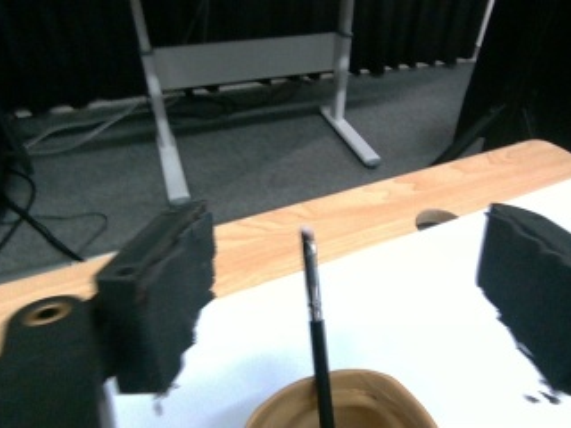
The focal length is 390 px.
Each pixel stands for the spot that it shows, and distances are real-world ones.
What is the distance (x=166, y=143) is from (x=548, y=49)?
4.298 ft

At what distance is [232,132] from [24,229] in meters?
0.850

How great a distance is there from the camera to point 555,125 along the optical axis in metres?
1.198

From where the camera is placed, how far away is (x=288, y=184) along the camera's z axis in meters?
1.426

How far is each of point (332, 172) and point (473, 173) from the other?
41.79 inches

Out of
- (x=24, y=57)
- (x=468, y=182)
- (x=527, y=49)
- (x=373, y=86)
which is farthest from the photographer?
(x=373, y=86)

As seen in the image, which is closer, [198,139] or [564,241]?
[564,241]

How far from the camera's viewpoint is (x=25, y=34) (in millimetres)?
1644

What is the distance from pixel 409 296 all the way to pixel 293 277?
8.7 cm

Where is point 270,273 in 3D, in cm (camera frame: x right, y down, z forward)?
(-1.1, 4.7, 31.0)

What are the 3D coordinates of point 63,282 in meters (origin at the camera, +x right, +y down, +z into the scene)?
(-0.176, 0.055, 0.319)

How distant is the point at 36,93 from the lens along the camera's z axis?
1798 mm

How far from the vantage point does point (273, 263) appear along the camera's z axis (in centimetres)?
32.2

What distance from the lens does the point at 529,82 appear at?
1175mm

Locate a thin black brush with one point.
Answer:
(316, 329)

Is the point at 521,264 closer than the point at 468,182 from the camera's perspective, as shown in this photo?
Yes

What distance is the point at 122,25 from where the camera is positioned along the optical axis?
173.8 centimetres

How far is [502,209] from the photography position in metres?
0.091
